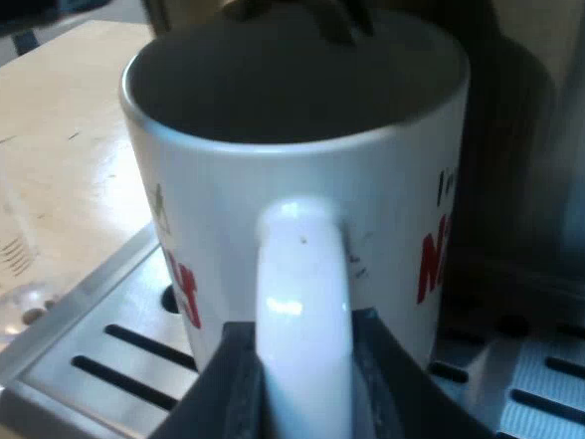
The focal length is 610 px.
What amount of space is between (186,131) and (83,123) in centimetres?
38.6

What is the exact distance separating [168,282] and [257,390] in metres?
0.15

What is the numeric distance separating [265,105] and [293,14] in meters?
0.04

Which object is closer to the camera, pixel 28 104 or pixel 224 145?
pixel 224 145

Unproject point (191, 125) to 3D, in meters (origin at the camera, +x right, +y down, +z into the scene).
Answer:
(-0.021, -0.020, 0.129)

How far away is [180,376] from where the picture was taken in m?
0.20

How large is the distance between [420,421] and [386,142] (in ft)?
0.21

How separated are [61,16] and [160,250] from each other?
0.16 m

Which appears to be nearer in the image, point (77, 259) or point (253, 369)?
point (253, 369)

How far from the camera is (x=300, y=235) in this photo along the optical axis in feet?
0.38

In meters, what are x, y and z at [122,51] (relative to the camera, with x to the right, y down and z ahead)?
(-0.165, -0.163, 0.599)

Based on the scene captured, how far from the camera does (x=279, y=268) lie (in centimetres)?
10.8

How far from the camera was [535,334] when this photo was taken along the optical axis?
0.19 m

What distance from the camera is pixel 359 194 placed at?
0.416 feet

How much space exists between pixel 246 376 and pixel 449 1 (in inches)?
4.66

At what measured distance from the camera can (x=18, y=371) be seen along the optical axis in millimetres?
206

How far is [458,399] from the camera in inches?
6.90

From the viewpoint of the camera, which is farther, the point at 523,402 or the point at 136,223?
the point at 136,223

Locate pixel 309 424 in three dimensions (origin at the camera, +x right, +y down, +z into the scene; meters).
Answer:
(0.003, 0.032, 0.096)

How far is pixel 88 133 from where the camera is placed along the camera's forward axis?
1.534 feet

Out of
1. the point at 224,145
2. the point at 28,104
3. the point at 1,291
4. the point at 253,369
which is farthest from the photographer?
the point at 28,104

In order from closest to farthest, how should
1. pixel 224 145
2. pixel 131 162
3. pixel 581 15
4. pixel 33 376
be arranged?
pixel 224 145
pixel 581 15
pixel 33 376
pixel 131 162

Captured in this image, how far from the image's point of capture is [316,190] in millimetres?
123
